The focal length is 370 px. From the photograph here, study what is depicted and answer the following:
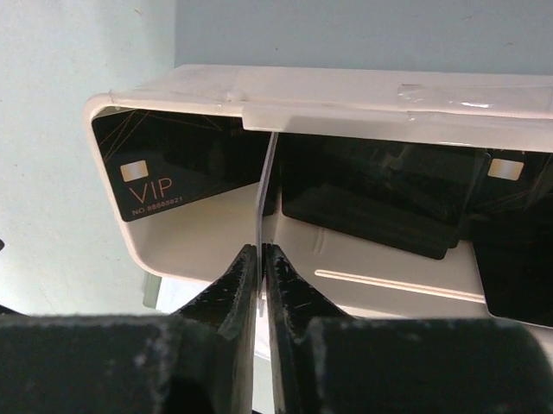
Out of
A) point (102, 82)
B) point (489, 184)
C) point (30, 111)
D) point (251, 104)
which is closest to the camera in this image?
point (251, 104)

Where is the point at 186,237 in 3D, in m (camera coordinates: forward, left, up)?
(0.200, 0.049, -0.017)

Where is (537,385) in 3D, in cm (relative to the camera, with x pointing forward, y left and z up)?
(3.2, -2.2, -1.5)

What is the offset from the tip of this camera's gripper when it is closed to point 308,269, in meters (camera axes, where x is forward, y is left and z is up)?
(0.036, -0.022, -0.013)

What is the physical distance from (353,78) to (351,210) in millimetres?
66

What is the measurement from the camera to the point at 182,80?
15.6 centimetres

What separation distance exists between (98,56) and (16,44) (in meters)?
0.052

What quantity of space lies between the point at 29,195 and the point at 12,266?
121 millimetres

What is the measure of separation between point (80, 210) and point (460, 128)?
0.260m

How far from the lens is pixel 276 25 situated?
16.3cm

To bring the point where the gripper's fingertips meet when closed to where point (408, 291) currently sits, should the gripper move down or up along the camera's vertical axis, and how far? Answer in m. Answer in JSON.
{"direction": "down", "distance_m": 0.021}

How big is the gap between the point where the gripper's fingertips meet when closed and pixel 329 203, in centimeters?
5.8

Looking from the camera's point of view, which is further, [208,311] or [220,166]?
[220,166]

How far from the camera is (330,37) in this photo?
16.1cm

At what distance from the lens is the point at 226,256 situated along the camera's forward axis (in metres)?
0.196

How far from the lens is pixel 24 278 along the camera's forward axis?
35.7 cm

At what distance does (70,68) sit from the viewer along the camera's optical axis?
201 mm

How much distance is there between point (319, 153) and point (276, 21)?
6.1cm

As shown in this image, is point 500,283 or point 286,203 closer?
point 500,283

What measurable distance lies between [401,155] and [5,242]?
1.142ft

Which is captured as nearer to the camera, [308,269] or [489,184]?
[489,184]

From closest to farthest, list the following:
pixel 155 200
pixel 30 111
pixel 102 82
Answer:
pixel 155 200
pixel 102 82
pixel 30 111

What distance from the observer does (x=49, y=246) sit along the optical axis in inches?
12.28

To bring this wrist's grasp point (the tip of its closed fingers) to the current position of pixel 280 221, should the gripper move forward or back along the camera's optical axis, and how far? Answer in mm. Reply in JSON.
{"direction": "forward", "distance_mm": 58}

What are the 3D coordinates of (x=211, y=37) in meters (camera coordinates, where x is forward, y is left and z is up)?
(0.173, 0.031, 0.080)

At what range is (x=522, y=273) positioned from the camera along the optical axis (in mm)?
170

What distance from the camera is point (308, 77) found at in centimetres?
15.5
